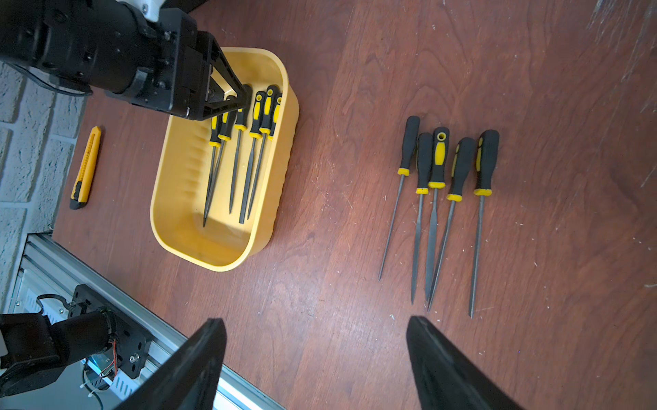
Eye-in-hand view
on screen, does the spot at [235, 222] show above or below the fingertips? above
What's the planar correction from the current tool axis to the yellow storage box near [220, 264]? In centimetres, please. 11.3 centimetres left; 9.0 centimetres down
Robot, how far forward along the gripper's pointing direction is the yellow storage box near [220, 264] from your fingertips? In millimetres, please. 143 millimetres
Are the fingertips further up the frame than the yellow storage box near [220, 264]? no
